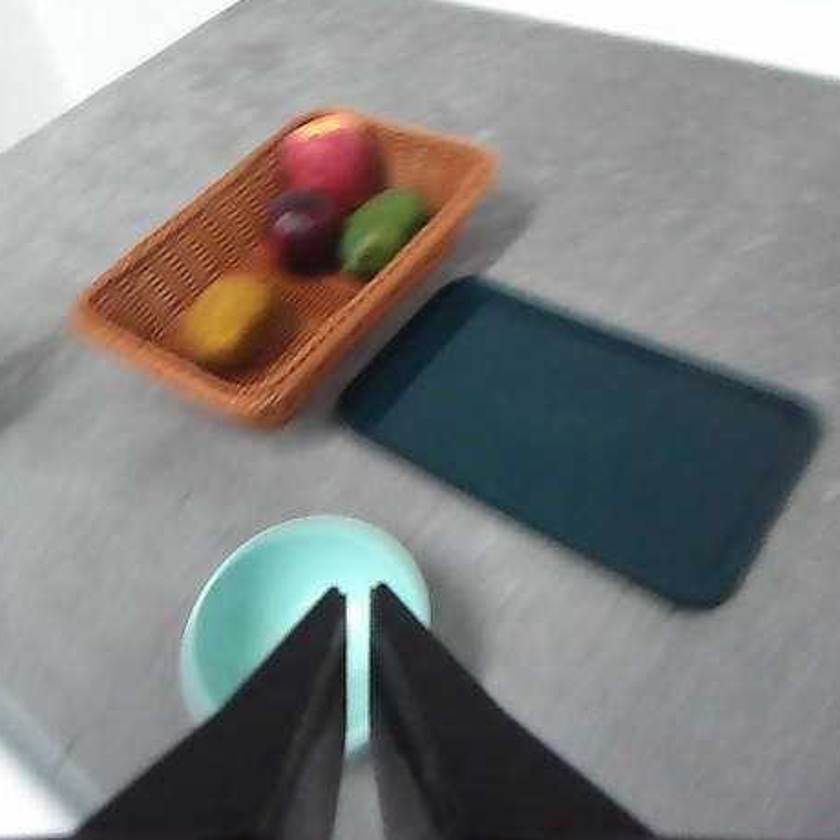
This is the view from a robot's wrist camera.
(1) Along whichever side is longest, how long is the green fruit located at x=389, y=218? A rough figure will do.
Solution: 8 cm
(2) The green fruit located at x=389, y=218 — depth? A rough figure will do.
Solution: 58 cm
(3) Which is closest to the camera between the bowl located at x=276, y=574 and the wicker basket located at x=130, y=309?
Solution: The bowl
